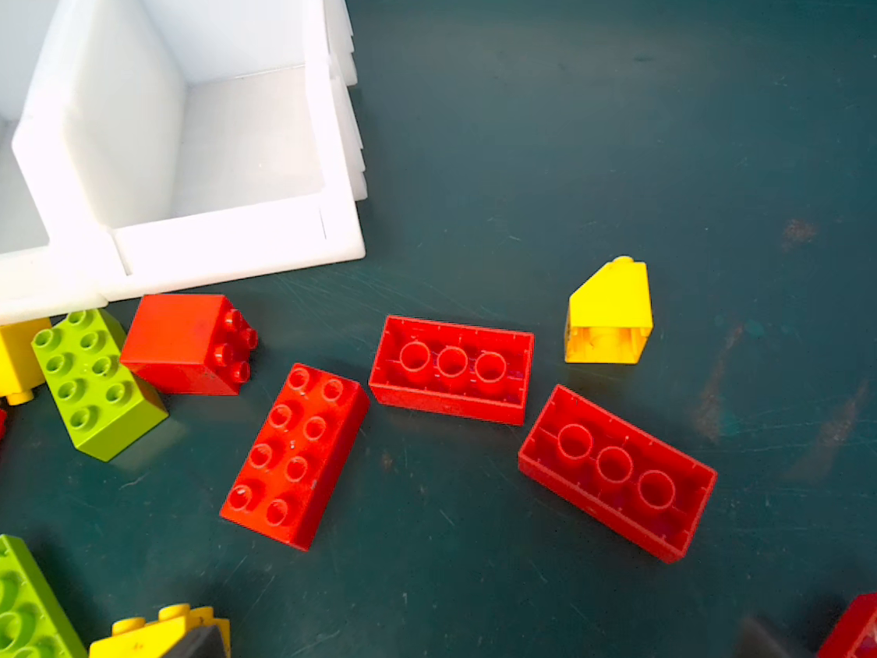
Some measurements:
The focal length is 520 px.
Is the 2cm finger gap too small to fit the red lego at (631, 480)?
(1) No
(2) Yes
2

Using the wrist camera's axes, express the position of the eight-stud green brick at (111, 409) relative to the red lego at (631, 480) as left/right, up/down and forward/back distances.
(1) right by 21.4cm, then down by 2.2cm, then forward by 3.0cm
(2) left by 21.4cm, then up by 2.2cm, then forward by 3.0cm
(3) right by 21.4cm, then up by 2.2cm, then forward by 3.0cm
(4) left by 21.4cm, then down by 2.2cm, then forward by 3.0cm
2

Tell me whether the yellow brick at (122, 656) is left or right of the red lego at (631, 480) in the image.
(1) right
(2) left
2

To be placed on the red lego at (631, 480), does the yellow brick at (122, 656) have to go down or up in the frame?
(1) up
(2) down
1

